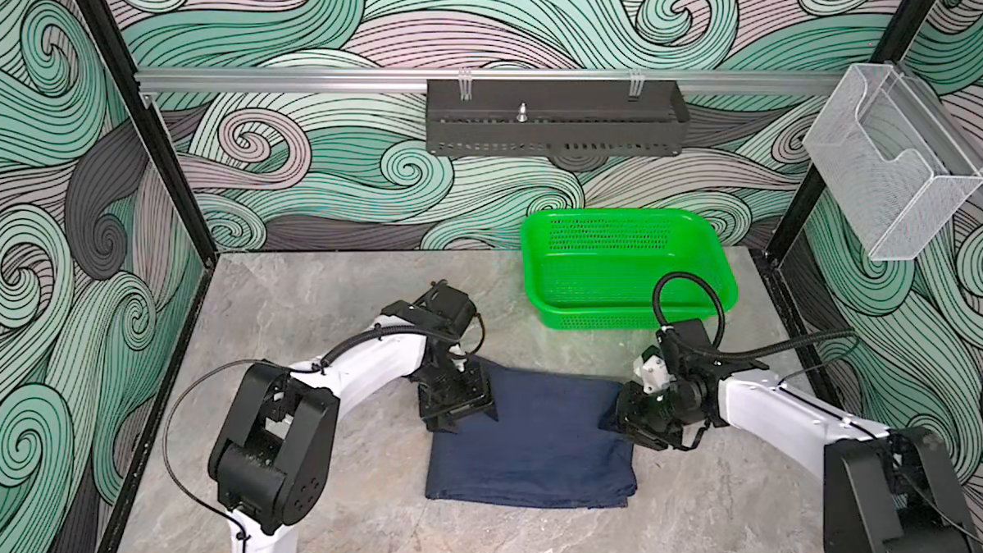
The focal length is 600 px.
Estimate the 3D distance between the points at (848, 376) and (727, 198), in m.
0.400
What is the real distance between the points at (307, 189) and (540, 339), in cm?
54.1
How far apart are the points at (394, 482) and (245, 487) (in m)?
0.430
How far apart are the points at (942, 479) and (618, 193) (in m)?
0.811
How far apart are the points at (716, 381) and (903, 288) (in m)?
0.499
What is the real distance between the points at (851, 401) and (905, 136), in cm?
49.4
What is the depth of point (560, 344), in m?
1.105
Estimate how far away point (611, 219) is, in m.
1.204
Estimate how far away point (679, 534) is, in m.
0.872
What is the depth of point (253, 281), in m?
1.210
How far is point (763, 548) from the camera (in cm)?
86.1
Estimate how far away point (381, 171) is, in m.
1.153
